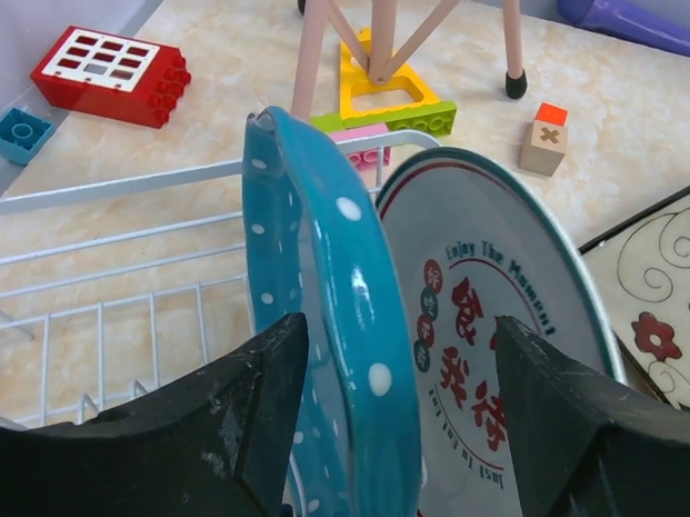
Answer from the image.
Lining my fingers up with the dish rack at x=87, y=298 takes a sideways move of 21.5 centimeters to the left.
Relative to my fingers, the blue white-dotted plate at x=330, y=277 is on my left.
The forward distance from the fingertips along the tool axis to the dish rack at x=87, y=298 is 11.3 centimeters.
